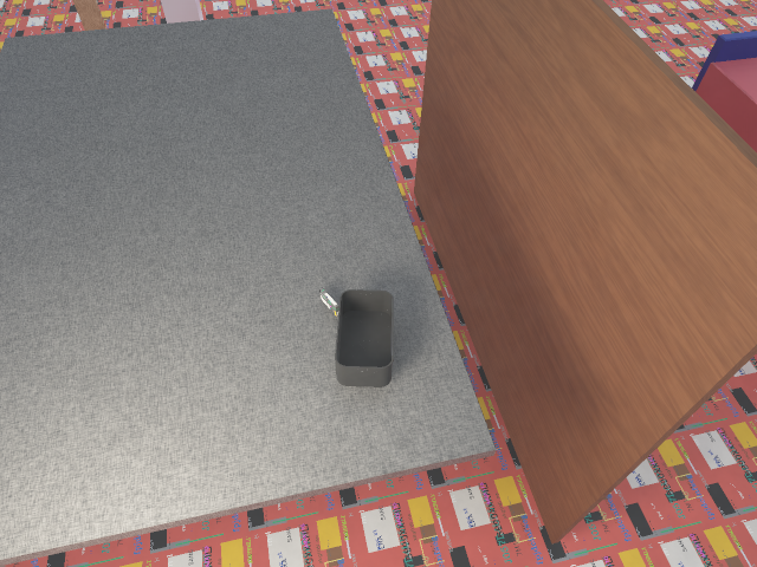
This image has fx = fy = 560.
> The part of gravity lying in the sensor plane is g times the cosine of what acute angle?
52 deg
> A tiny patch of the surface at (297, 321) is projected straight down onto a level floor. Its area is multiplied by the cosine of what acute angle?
0 deg
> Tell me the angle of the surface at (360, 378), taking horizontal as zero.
90 deg
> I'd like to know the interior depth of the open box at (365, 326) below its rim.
6.3 centimetres
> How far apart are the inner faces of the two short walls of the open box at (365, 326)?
15.9 centimetres
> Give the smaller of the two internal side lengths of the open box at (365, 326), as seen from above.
9.3 centimetres
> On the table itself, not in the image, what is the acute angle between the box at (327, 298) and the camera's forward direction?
40 deg
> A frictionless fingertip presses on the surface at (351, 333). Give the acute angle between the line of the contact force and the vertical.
0 deg
